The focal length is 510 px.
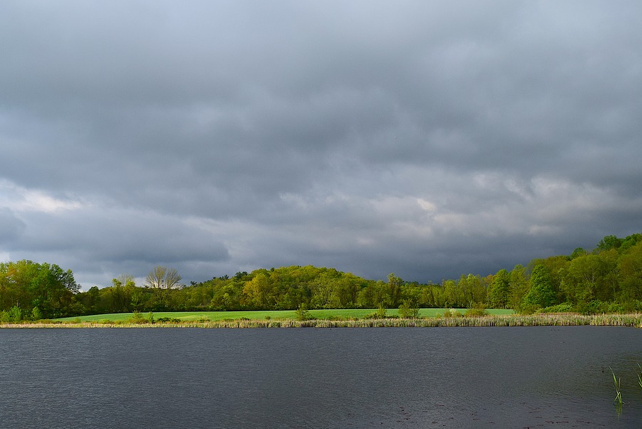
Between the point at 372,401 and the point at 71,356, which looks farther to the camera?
the point at 71,356

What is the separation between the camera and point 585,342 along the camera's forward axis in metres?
45.1

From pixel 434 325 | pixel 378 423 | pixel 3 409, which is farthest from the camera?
pixel 434 325

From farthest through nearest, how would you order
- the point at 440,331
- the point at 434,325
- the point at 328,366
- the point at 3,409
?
the point at 434,325 → the point at 440,331 → the point at 328,366 → the point at 3,409

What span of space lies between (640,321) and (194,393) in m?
62.2

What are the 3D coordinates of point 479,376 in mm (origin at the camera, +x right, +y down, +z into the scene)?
(8400, 8666, 26872)

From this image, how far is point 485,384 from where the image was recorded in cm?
2455

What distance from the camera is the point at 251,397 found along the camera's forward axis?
73.3 ft

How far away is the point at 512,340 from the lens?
49484mm

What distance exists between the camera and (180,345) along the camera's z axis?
51.0 m

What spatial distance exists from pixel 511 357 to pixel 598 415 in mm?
18826

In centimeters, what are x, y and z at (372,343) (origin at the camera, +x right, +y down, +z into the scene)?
(509, 1288, 5017)

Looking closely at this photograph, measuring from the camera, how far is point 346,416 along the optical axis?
1834 centimetres

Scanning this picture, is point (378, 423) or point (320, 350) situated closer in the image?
point (378, 423)

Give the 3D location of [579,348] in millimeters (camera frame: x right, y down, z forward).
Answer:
(20610, 10749, 40391)

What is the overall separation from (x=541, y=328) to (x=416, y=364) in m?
42.5

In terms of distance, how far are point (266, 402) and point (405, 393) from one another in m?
6.21

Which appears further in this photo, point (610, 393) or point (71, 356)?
point (71, 356)

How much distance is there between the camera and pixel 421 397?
21555 mm

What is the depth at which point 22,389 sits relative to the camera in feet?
83.1

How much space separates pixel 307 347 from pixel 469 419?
30532 mm

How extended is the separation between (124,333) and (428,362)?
5676cm

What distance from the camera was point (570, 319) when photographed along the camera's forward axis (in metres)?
75.3
